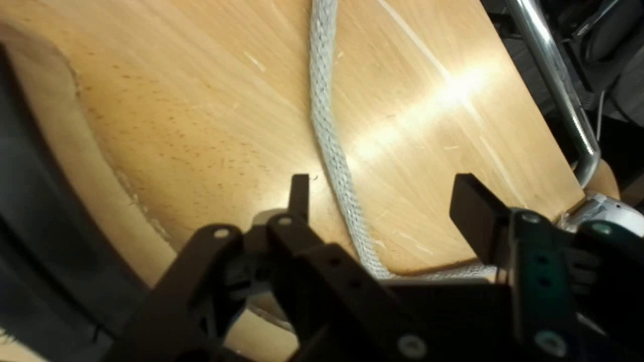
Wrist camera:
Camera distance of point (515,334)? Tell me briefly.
The distance between the lens and point (515,334) is 70 mm.

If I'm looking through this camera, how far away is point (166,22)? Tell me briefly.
The distance between the lens and point (166,22) is 239 mm.

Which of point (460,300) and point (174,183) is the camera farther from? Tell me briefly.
Given point (460,300) and point (174,183), the farther one from the lens is point (174,183).

